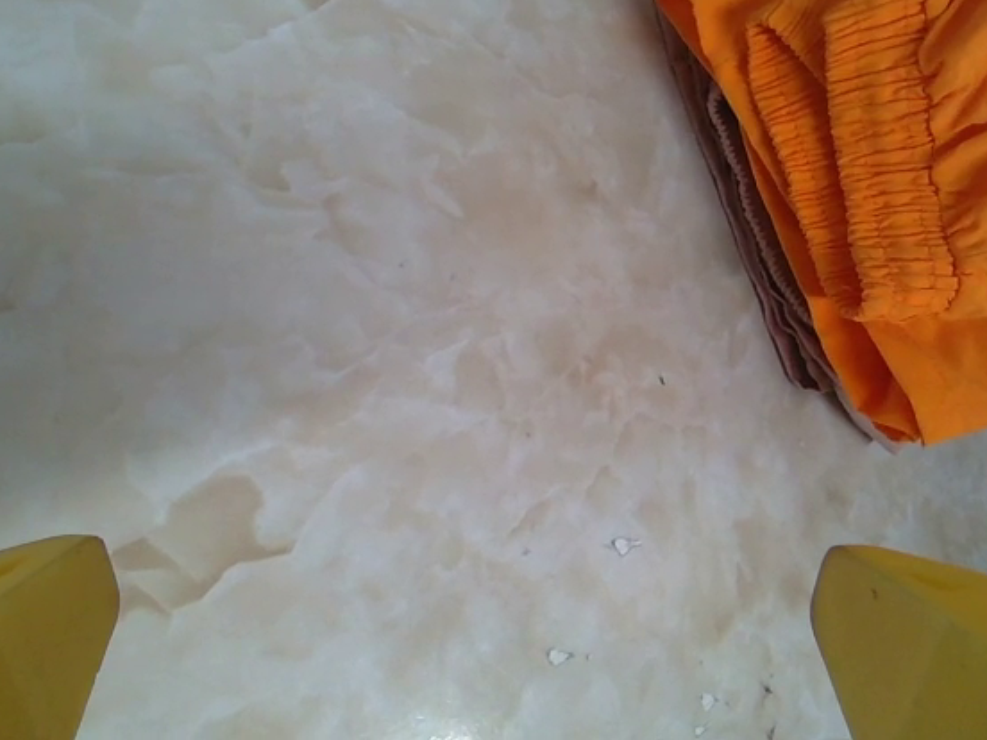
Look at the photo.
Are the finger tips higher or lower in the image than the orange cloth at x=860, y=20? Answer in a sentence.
The finger tips are lower in the image.

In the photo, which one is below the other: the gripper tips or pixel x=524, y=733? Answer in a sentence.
Pixel x=524, y=733 appears below the gripper tips in the photo.

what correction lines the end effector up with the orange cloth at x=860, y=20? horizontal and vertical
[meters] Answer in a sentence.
Depth aside, aligning with the orange cloth needs a move of 0.17 metres right and 0.06 metres up.

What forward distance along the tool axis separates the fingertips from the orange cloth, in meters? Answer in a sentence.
For the fingertips to be even with the orange cloth, the arm must advance 0.26 metres.

